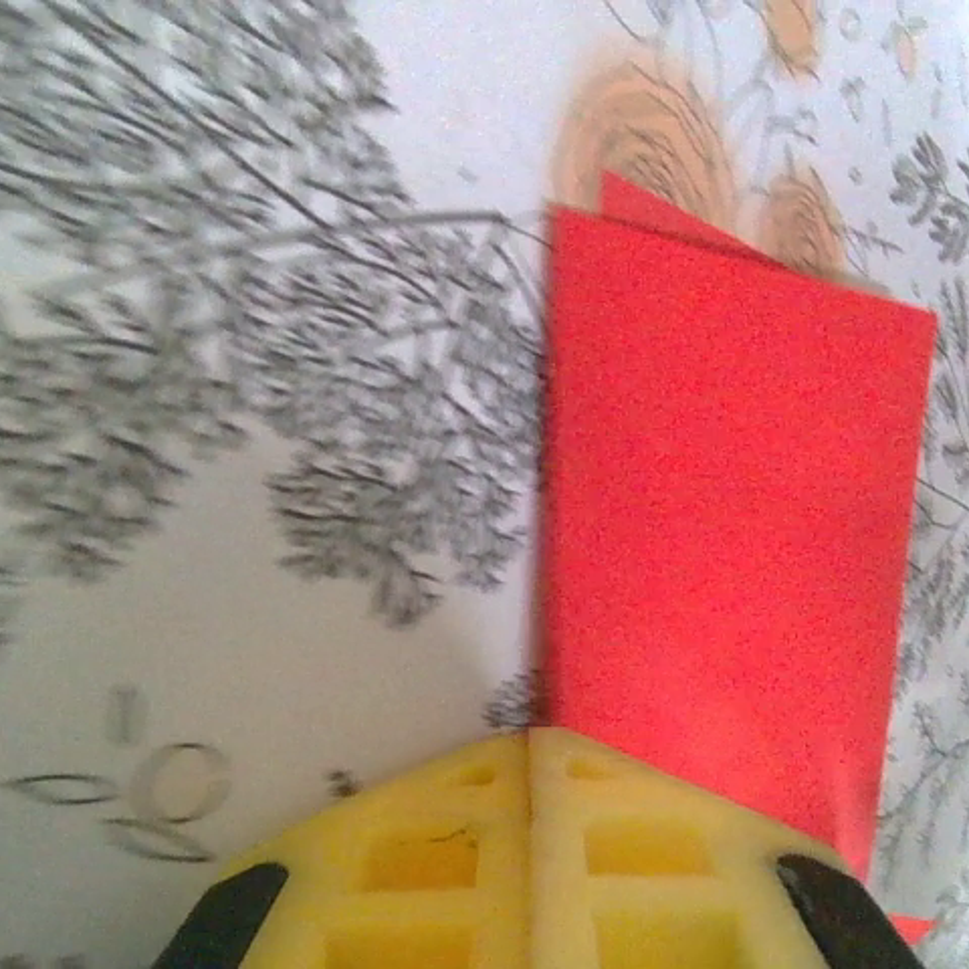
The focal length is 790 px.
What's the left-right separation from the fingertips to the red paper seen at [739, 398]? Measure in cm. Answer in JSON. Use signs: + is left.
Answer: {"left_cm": -3.3}
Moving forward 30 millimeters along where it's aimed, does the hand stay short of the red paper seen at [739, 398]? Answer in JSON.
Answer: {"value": true}
